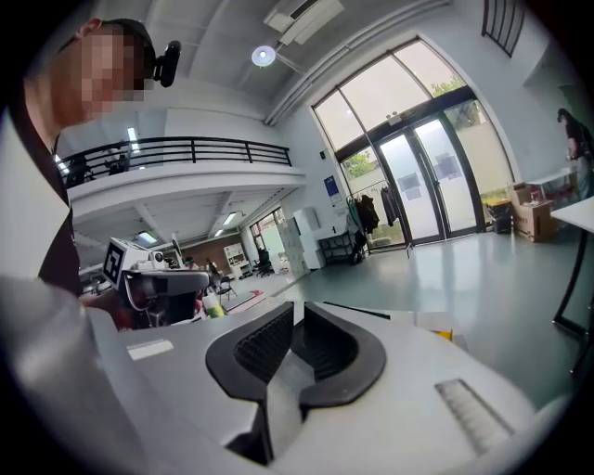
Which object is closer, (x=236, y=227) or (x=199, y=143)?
(x=199, y=143)

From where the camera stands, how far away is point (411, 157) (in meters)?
2.127

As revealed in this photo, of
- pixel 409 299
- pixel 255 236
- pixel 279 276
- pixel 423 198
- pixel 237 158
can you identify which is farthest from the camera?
pixel 255 236

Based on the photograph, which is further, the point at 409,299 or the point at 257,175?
the point at 257,175

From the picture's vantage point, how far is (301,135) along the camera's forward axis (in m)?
3.403

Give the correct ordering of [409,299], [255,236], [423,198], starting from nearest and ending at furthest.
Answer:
[409,299] < [423,198] < [255,236]

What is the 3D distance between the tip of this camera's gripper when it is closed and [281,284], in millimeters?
3953

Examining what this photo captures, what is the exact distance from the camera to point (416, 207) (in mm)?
2331

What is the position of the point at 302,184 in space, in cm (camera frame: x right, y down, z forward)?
(7.3, -136.6, 369.2)

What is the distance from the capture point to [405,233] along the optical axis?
2.524 metres

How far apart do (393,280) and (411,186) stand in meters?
1.940

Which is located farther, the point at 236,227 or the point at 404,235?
the point at 236,227

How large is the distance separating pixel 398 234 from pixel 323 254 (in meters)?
1.895

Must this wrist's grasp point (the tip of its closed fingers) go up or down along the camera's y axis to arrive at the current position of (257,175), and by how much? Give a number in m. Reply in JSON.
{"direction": "up", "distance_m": 1.321}

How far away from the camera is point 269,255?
578.3 cm

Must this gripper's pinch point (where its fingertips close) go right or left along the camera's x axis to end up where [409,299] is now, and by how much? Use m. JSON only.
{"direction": "right", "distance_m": 1.235}

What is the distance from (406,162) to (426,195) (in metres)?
0.762

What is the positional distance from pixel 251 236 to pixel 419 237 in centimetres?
594.7

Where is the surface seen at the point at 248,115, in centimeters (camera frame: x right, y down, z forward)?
(-145.4, -338.3, 315.5)

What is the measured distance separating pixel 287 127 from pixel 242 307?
4.643 metres

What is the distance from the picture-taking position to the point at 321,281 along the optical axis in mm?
2721

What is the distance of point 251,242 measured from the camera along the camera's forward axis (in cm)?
613.0

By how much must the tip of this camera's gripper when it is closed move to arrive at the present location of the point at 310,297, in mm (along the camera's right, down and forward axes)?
(193, 1012, 2138)

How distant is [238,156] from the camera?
2868 millimetres

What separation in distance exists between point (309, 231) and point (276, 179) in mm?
1514

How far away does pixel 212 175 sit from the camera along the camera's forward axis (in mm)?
2203

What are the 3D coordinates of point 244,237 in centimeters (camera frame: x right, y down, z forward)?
(-255.0, 12.7, 627.3)
